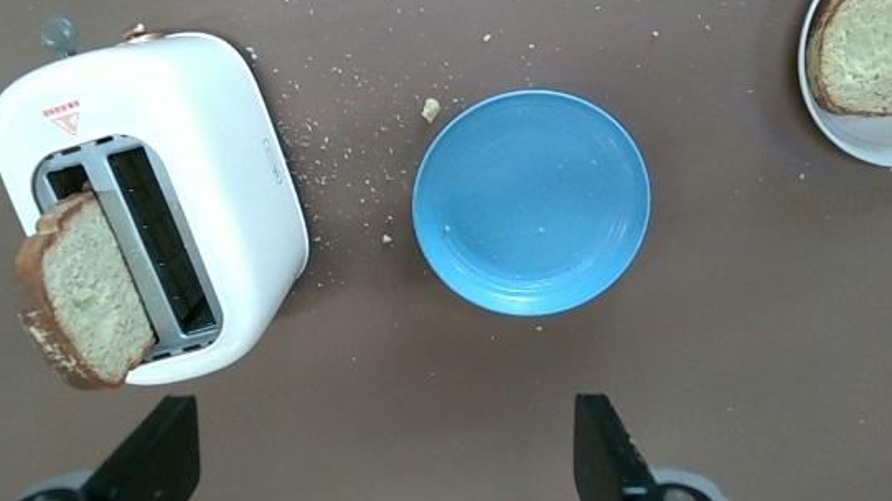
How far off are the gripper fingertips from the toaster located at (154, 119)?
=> approx. 28.1 cm
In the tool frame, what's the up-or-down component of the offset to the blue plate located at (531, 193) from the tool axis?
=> 0.6 cm up
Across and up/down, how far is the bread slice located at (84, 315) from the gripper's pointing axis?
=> 18.5 cm to the left; 3.9 cm down
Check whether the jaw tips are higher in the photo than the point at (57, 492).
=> yes
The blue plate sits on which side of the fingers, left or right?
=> right
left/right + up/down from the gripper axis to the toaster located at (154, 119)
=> 15.5 cm to the left; 7.1 cm up
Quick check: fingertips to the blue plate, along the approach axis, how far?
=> approx. 38.6 cm
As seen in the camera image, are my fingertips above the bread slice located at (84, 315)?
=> no
